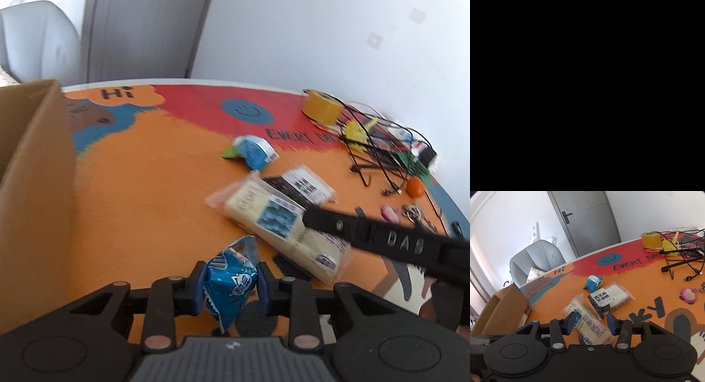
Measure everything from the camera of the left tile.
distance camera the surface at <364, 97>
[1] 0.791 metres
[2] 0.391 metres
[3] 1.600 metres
1
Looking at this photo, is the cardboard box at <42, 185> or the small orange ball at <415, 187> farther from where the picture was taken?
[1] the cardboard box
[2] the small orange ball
2
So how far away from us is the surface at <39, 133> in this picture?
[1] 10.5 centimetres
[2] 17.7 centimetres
1
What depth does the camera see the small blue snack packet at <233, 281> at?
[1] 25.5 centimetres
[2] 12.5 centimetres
2
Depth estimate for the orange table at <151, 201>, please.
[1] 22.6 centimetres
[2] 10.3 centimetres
1
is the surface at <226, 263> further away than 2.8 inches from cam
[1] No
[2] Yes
2
